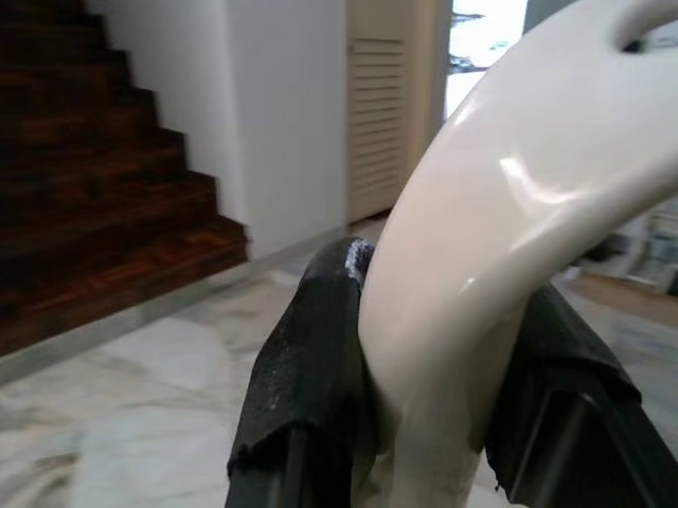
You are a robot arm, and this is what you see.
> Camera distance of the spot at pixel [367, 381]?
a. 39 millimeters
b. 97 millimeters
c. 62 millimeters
c. 62 millimeters
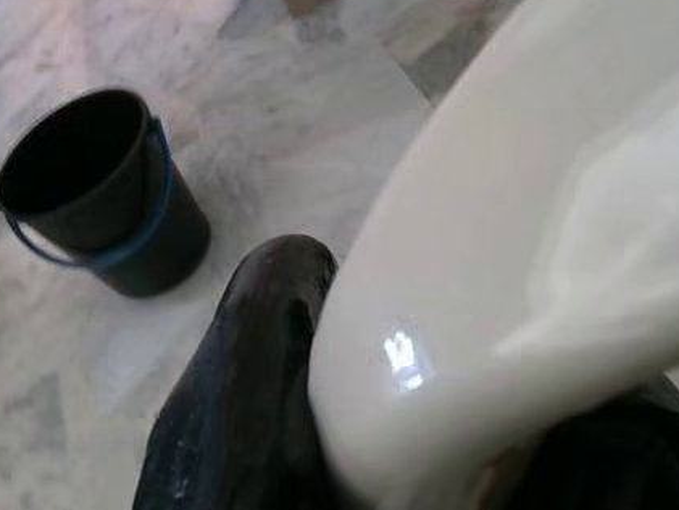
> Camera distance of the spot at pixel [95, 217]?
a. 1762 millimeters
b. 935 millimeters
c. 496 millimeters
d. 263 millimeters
b. 935 millimeters
